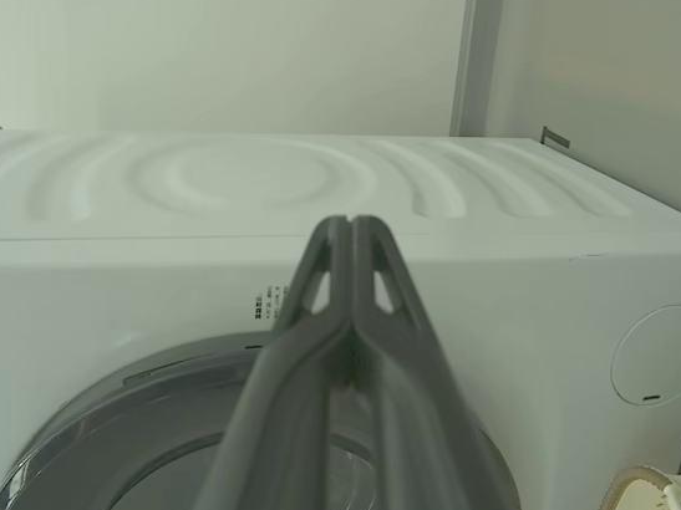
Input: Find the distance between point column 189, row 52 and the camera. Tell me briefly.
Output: 99.4 cm.
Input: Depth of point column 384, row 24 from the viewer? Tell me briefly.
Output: Somewhere near 102.3 cm.
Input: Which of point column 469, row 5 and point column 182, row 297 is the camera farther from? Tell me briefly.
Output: Point column 469, row 5 is the farther one.
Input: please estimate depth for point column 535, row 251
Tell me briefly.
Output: It's 50.0 cm away.
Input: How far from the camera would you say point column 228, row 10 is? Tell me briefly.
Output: About 98.1 cm from the camera.
